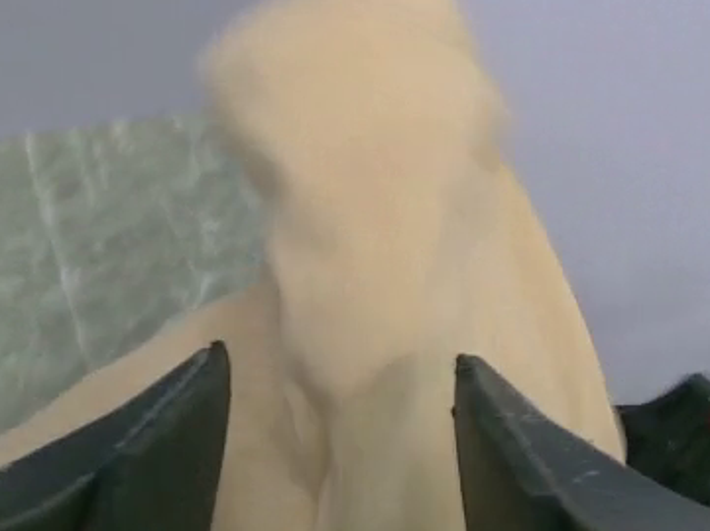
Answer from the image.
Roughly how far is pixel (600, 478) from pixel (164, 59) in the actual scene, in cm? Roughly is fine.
72
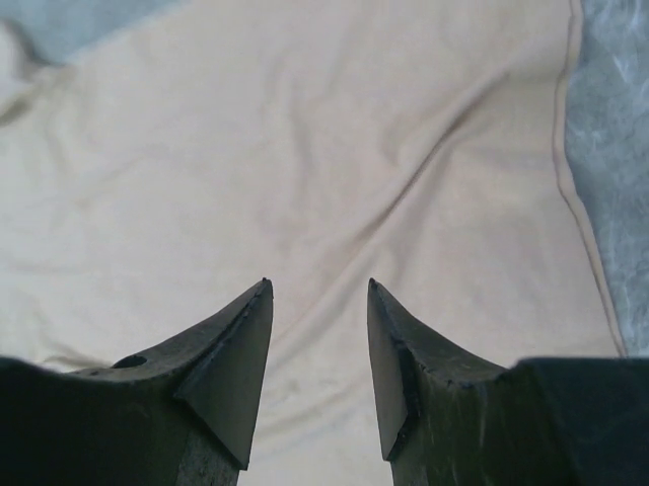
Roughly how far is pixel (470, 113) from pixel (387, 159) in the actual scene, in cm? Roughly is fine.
6
